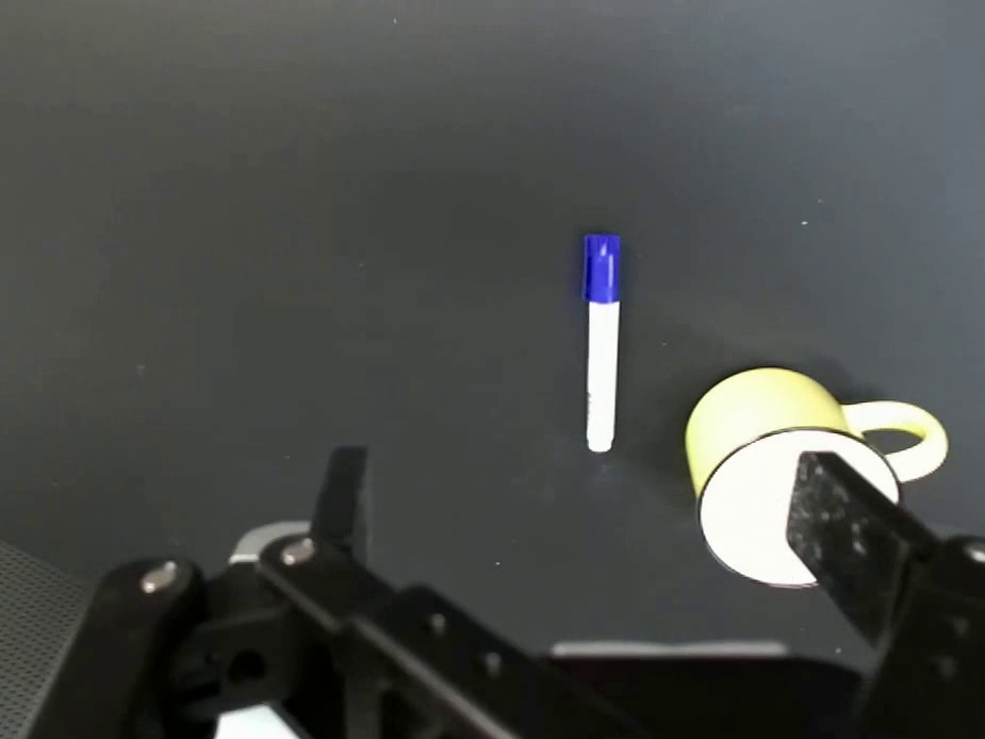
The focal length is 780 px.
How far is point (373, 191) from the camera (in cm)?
43.8
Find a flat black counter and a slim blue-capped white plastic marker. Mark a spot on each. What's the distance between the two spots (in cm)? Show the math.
Flat black counter: at (232, 267), depth ~ 47.1 cm
Slim blue-capped white plastic marker: at (602, 347), depth ~ 44.5 cm
Gap in the image plane ~ 22.3 cm
Depth gap = 47.1 - 44.5 = 2.6 cm
Straight-line distance = sqrt(gap in the image plane**2 + depth gap**2) = sqrt(22.3**2 + 2.6**2) = 22.5 cm
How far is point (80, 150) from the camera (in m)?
0.454
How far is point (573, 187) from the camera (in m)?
0.422
